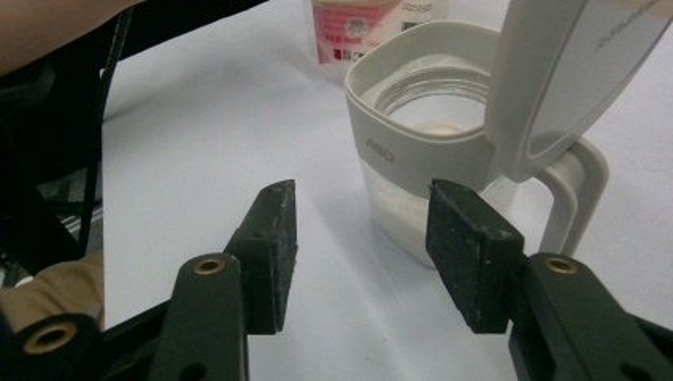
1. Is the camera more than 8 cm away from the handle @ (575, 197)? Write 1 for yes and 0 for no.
1
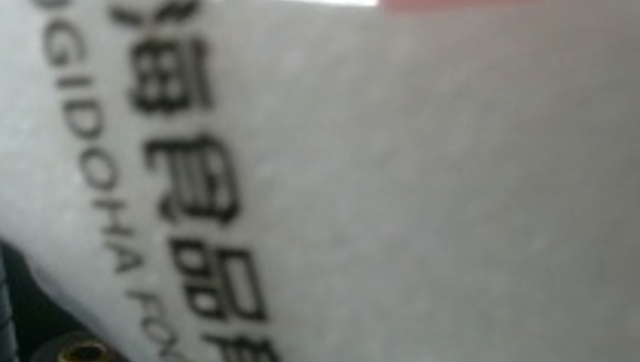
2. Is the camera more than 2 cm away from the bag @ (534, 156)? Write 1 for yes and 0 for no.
1
